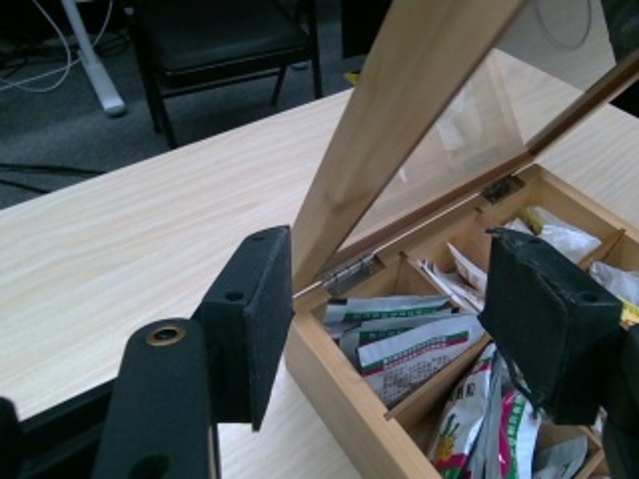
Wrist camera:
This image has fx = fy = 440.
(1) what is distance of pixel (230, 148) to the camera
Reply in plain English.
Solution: Estimated at 17.7in.
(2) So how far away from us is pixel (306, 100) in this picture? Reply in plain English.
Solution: Roughly 63.8in from the viewpoint.
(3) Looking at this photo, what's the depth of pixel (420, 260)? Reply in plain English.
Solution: It's 10.7in away.
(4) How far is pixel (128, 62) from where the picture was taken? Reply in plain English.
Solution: 71.4in.
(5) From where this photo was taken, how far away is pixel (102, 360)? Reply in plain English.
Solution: It's about 11.7in away.
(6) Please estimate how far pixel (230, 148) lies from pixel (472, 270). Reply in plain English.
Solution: roughly 11.3in
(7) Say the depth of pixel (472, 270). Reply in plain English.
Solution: 10.3in from the camera.
